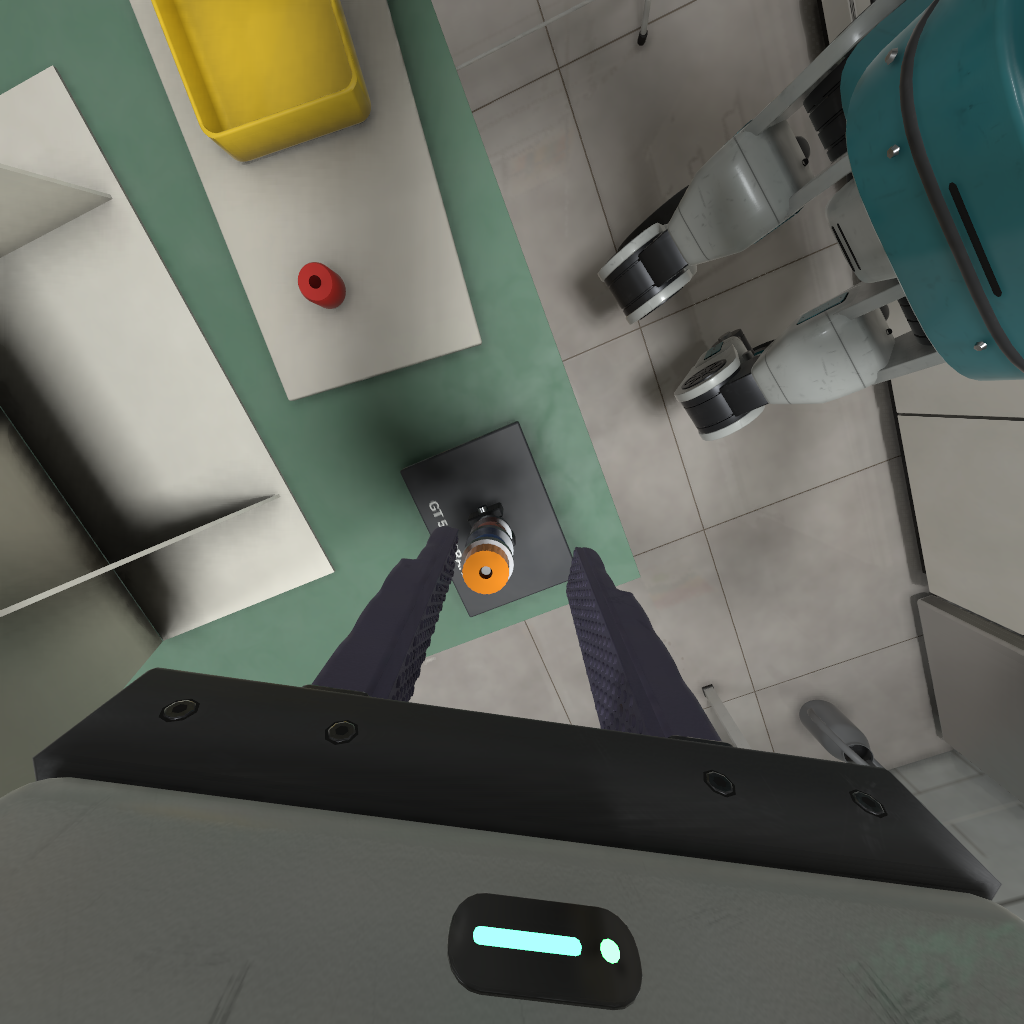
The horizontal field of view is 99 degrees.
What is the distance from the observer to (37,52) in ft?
1.02

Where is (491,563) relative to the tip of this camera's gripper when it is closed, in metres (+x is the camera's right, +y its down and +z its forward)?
(-0.014, 0.010, 0.071)

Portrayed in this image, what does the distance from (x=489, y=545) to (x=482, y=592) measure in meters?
0.03

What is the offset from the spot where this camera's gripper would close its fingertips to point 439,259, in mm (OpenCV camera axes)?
(-57, -219, 130)

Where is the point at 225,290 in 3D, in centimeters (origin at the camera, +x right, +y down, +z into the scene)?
(-23.1, -17.9, 35.0)

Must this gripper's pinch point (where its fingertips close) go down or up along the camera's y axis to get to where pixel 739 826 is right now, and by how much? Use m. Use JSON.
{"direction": "down", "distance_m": 0.021}

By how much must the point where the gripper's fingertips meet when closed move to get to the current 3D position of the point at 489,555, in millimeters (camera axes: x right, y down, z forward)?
(-15, 4, 69)

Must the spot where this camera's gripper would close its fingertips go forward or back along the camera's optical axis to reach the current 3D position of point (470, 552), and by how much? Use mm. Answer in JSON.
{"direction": "forward", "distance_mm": 77}

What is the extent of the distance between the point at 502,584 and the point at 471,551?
2.9 cm

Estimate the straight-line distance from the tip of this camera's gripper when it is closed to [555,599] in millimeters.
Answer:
225

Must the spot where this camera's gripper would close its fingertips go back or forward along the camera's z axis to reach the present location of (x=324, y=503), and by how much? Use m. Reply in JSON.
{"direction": "forward", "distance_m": 0.188}

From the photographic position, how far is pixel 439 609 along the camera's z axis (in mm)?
163

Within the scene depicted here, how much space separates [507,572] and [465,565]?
0.03m

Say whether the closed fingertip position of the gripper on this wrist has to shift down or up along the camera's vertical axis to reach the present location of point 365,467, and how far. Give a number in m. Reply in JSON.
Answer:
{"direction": "up", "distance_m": 0.063}

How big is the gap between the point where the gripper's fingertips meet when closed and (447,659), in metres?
1.28

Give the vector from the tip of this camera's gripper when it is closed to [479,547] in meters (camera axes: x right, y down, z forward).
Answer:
(-0.022, 0.000, 0.077)

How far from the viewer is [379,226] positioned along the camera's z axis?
1.087 feet

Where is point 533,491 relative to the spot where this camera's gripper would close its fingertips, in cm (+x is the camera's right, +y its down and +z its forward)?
(1.8, -4.1, 16.7)

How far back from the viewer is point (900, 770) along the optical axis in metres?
1.49

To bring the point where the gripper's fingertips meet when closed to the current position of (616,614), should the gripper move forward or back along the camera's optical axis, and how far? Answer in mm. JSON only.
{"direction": "back", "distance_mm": 66}
